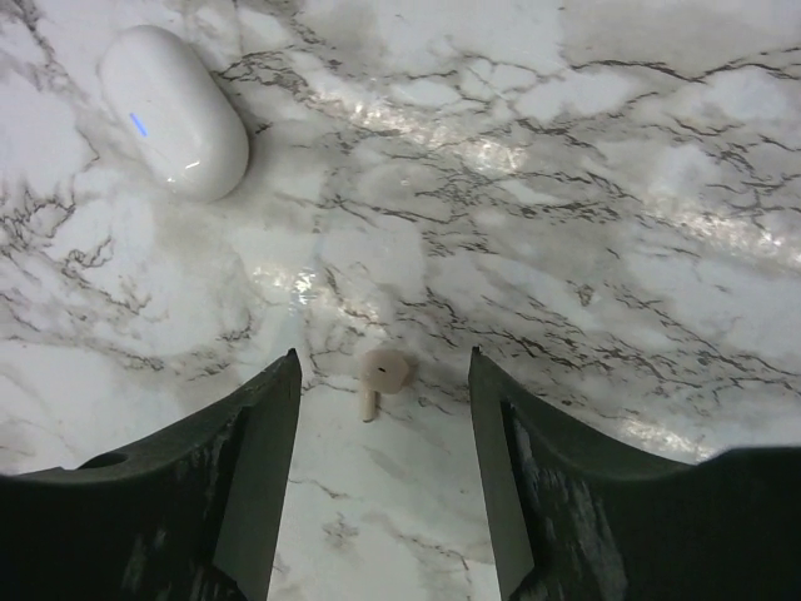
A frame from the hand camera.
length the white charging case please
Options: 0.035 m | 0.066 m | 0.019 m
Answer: 0.066 m
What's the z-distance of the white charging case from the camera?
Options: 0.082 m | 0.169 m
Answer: 0.169 m
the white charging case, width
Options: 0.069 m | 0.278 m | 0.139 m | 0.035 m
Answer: 0.035 m
